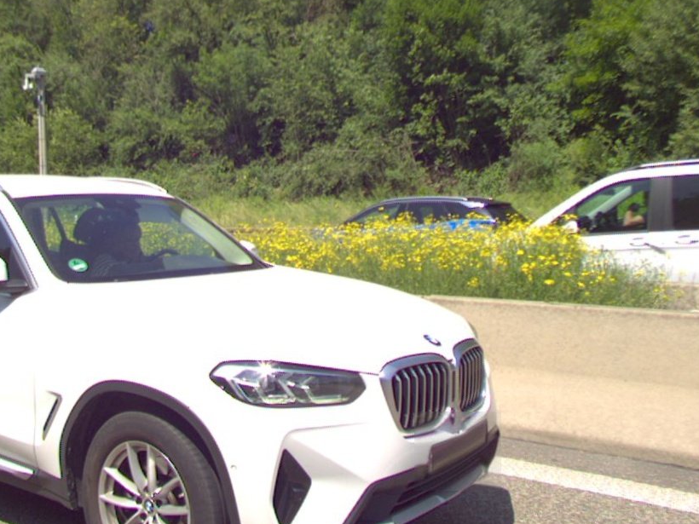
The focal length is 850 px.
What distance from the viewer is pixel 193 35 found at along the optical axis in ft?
151

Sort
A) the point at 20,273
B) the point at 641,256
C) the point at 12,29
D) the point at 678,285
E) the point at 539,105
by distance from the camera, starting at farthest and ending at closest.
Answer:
the point at 12,29, the point at 539,105, the point at 641,256, the point at 678,285, the point at 20,273

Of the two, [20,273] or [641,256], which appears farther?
[641,256]

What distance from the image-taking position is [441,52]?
35295 millimetres

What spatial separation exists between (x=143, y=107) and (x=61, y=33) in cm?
2251

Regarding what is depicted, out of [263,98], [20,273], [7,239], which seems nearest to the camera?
[20,273]

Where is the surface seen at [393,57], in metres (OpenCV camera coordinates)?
(1.80, -8.57, 36.88)

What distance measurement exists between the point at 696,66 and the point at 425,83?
9.99 meters

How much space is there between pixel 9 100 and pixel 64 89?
3687 millimetres

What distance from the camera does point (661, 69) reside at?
3037 cm

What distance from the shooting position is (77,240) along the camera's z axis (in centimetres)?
555

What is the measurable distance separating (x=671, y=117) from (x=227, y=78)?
21.0m

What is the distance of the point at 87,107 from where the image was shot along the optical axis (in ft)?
161

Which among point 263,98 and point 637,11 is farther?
point 263,98

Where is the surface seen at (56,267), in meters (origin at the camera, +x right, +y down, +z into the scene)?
(-1.66, 0.04, 4.64)

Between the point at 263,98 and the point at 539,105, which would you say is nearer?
the point at 539,105

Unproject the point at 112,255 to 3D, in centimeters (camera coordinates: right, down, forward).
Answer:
(-157, -4, 549)

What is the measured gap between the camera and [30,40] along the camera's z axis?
2525 inches

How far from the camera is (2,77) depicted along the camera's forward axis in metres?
58.1

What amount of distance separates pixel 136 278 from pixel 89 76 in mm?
54009

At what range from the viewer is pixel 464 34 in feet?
116

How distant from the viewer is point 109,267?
469 cm

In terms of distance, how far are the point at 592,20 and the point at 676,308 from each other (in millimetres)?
35312
